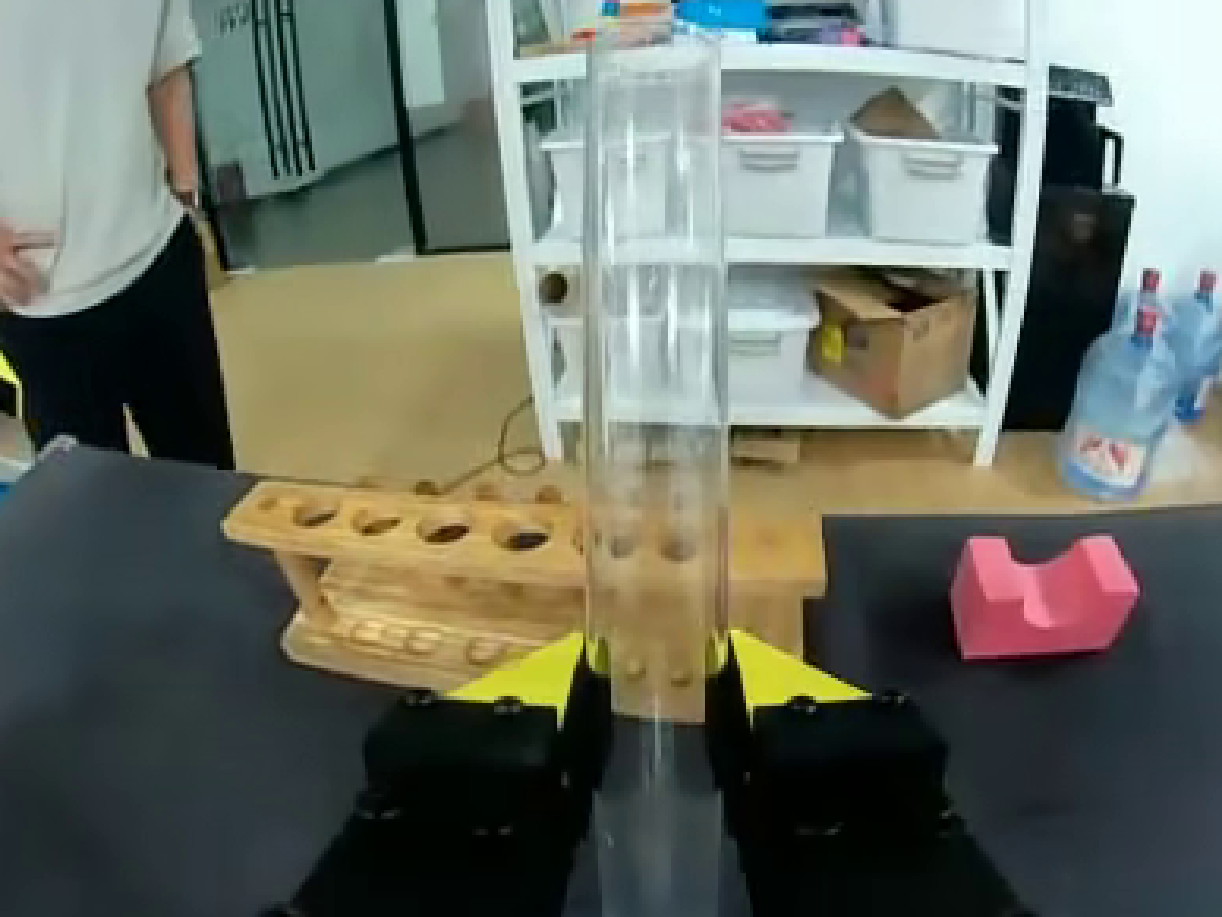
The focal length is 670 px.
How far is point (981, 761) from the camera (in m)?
0.217
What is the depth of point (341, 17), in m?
2.819
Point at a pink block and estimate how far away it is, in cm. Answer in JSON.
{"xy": [1069, 606], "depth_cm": 25.3}
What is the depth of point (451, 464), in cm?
175.7
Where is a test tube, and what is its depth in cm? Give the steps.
Pixel: (653, 269)
Endpoints: (587, 551), (725, 551)
Span in pixels = 725 - 587 = 138 px
True span ≈ 2.1 cm
Distance = focal length * true span / span in pixels = 670 * 2.1 / 138 = 10.2 cm
